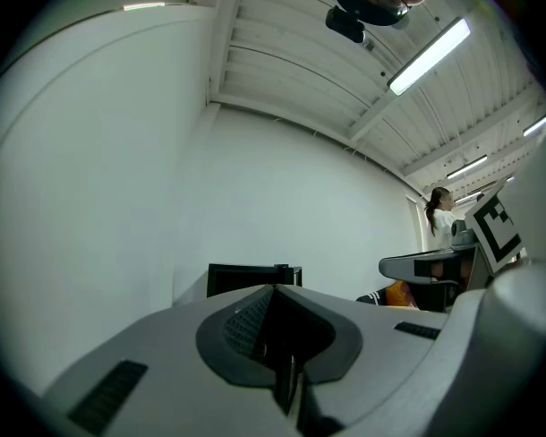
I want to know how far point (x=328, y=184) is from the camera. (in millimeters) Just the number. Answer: 1536
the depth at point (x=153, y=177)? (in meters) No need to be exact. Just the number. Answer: 0.63
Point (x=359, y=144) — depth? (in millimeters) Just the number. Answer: 1766
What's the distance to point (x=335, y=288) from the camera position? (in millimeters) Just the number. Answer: 1209
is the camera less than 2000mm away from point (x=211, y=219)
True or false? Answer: true
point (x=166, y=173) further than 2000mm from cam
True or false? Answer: false
